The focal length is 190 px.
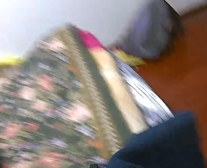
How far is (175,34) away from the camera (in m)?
1.30

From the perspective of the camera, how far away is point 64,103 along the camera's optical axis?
48.4 centimetres

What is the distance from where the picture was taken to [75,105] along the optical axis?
0.47 meters

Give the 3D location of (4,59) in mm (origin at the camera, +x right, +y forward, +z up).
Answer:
(-737, 1266, 215)

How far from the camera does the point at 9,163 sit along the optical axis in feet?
1.09

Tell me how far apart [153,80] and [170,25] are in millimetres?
456

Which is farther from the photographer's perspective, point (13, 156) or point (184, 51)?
point (184, 51)

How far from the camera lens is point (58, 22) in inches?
50.82

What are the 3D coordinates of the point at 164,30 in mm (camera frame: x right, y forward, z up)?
(406, 1182, 379)

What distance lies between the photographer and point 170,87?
1.02 metres

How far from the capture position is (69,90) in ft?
1.68

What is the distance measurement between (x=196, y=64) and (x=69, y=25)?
2.650 feet

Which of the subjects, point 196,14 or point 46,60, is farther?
point 196,14

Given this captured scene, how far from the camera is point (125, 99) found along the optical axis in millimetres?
454

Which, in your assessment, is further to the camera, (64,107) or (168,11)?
(168,11)

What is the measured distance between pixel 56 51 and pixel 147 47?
2.508 ft

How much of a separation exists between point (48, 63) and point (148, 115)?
0.34 metres
